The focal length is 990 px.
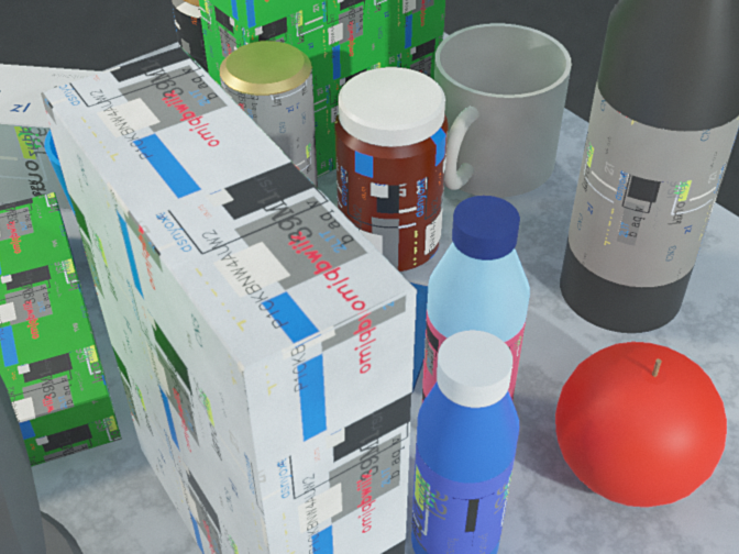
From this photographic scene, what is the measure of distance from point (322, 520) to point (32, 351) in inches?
9.93

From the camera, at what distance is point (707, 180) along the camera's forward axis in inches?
20.50

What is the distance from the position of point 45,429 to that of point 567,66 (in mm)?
397

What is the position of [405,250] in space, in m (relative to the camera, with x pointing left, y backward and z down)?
(-0.022, -0.614, -0.017)

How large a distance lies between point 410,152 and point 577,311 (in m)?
0.146

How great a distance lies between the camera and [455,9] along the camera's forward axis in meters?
2.263

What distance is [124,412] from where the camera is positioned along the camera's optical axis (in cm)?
55.6

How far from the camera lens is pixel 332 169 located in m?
0.707

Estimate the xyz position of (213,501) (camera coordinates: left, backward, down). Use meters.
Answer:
(0.064, -0.403, 0.092)

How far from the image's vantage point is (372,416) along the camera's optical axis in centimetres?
32.9

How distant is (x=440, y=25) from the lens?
2.274ft

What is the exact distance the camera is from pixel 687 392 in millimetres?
470

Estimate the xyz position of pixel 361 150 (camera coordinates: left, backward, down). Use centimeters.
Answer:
(0.5, -56.6, -7.3)

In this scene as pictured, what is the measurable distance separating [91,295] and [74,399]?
4.83 inches

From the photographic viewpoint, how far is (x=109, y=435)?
536mm

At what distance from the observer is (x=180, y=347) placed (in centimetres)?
33.7

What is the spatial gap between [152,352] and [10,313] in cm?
20.5
